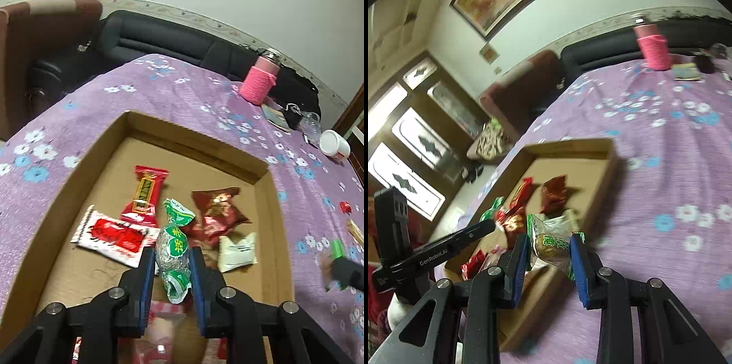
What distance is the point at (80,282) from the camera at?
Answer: 130 mm
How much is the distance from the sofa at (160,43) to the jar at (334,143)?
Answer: 1281 mm
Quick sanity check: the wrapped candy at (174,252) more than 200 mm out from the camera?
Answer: No
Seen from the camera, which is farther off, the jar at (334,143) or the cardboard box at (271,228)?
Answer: The jar
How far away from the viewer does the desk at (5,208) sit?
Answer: 134 mm
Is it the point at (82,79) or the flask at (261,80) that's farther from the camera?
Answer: The point at (82,79)
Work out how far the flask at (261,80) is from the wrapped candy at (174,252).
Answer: 578 mm
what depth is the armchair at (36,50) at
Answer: 816 mm
